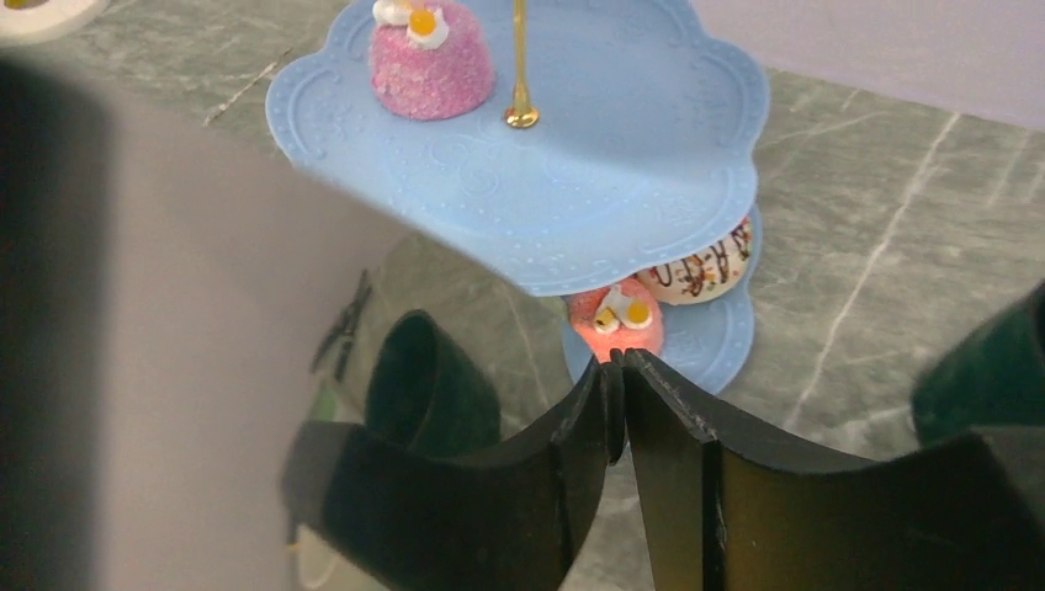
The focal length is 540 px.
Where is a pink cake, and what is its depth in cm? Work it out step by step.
Location: (433, 83)
Endpoints: (372, 79), (485, 43)
Apparent size = √((485 − 372)² + (79 − 43)²) = 119 px
Real size ≈ 4.9 cm
Depth = focal length × real size / apparent size = 540 × 4.9 / 119 = 22.2 cm
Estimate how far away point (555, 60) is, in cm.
25.0
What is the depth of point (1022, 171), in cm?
35.1
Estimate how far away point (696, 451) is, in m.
0.07
